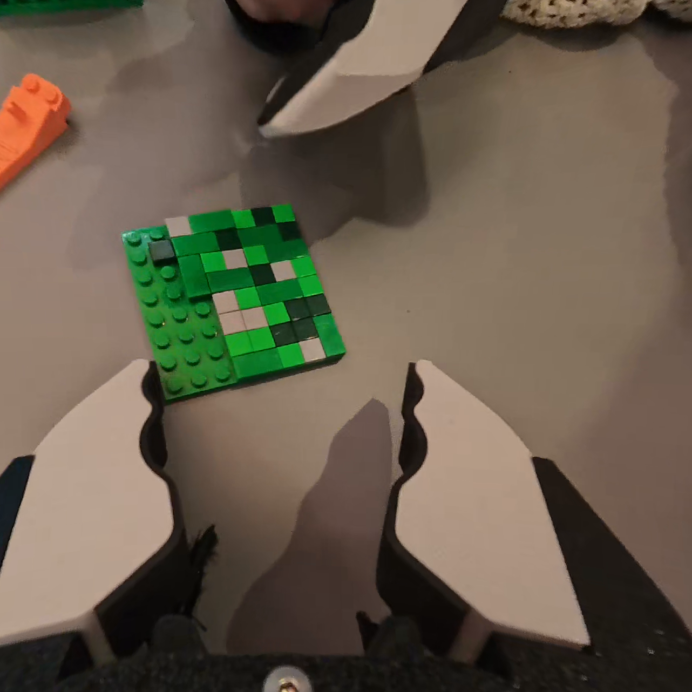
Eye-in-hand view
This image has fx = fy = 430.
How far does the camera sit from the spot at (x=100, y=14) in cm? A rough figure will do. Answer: 19 centimetres
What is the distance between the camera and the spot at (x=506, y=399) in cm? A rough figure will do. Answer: 18 centimetres
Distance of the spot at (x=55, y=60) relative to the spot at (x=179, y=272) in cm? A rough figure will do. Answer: 11 centimetres
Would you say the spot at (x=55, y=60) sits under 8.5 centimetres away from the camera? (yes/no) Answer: No
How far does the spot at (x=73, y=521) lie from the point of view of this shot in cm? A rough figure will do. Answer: 6 centimetres
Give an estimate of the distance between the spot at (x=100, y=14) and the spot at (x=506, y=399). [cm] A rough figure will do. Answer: 23 centimetres
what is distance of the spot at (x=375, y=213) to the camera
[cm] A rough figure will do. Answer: 19 centimetres
